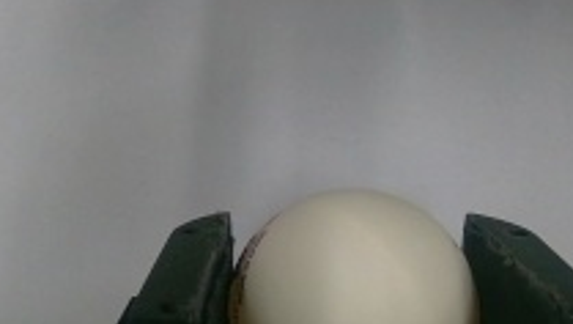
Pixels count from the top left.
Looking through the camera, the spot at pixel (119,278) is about 12.4 centimetres away.
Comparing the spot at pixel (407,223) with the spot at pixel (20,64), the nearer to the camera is the spot at pixel (407,223).
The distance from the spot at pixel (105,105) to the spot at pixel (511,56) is 9.7 centimetres.
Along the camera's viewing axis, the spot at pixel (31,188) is 13.5 centimetres out.
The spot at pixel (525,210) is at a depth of 12.5 centimetres.
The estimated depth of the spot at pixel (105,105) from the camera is 14.4 centimetres.
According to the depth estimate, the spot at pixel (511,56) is 14.3 centimetres from the camera.
